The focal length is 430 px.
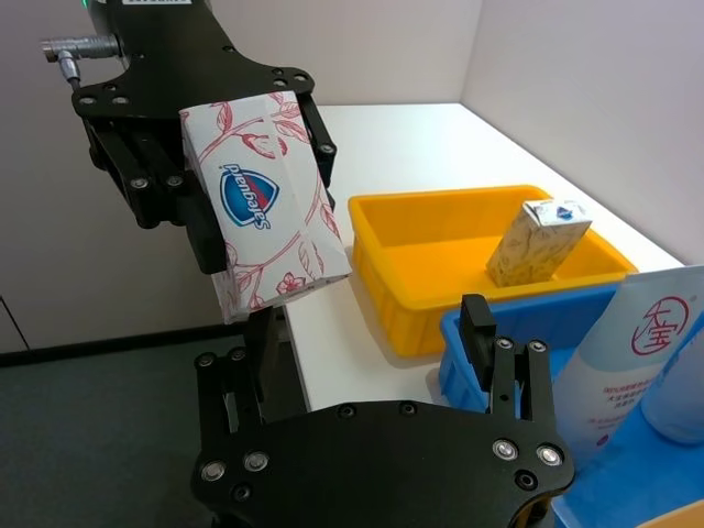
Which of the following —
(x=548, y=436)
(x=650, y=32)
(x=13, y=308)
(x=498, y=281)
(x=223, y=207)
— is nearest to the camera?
(x=548, y=436)

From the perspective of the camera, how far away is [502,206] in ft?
1.679

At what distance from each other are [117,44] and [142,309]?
1.104 meters

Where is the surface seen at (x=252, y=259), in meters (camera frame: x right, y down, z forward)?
(-0.033, -0.001, 0.141)

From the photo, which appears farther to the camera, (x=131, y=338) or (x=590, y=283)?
(x=131, y=338)

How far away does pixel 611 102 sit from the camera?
2.016ft

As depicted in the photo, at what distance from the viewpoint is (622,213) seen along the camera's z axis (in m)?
0.630

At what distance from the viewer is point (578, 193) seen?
26.83 inches

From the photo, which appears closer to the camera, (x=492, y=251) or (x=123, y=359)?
(x=492, y=251)

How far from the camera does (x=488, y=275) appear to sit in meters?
0.485

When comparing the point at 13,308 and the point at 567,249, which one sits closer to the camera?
the point at 567,249

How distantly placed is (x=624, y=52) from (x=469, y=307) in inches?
23.87

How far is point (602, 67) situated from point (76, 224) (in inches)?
41.88

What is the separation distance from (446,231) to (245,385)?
40.8 cm

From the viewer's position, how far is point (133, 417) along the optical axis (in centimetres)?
107.3

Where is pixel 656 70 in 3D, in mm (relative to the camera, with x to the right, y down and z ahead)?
(383, -242, 543)

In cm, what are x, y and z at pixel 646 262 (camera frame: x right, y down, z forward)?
(38.3, 0.1, 56.1)

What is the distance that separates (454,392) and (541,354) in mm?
210

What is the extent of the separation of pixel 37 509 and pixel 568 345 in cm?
109.3

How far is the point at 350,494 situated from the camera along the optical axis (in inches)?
4.10

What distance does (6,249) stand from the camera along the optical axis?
96.0 centimetres

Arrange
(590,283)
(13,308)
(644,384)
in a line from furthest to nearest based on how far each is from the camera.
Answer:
(13,308) → (590,283) → (644,384)

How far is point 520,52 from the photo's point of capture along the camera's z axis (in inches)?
30.69
